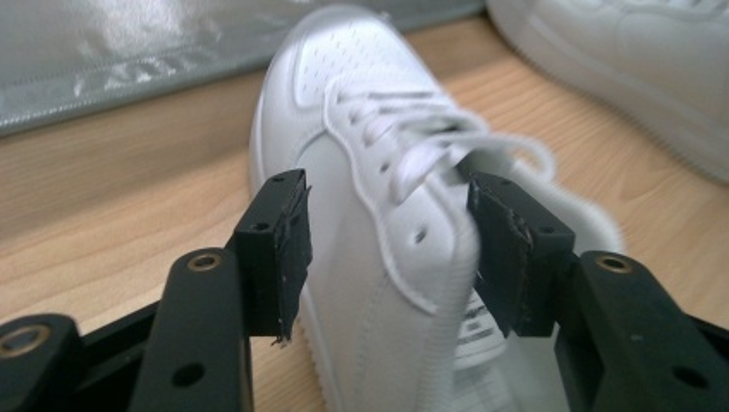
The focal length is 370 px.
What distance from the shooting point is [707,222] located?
0.28 m

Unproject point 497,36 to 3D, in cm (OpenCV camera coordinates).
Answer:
(12.0, -15.3, 33.4)

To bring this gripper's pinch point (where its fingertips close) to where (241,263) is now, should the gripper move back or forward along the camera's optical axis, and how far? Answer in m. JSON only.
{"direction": "back", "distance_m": 0.030}

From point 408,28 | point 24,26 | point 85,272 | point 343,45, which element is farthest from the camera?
point 408,28

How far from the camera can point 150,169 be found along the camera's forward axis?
18.9 centimetres

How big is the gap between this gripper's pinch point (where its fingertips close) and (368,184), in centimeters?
1.1

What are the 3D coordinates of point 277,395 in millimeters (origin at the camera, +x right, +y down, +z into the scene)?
(-36, 79, 155)

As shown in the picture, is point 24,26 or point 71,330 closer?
point 71,330

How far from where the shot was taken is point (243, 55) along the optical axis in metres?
0.24

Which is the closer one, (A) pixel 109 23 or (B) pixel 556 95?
(A) pixel 109 23

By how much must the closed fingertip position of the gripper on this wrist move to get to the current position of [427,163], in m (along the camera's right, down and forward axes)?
(0.014, -0.008, 0.002)

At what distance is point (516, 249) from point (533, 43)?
11.75 inches

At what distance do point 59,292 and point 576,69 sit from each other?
0.37m

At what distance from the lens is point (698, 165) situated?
315 millimetres

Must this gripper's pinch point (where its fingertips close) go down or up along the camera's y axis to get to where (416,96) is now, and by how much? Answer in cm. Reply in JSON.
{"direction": "up", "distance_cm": 4.1}

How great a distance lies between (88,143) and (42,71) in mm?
52

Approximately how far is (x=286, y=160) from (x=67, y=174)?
0.364 ft

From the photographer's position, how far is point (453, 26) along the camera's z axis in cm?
32.4

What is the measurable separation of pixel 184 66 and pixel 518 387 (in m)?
0.24

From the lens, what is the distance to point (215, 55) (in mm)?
233

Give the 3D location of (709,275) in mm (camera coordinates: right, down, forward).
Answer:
(238, 48, 256)

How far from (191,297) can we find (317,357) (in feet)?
0.32

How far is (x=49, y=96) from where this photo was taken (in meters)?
0.19

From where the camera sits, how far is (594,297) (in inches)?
2.55

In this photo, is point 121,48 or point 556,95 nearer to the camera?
point 121,48

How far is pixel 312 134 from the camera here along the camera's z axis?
149 mm

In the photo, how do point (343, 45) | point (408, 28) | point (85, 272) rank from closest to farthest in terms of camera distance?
point (85, 272), point (343, 45), point (408, 28)
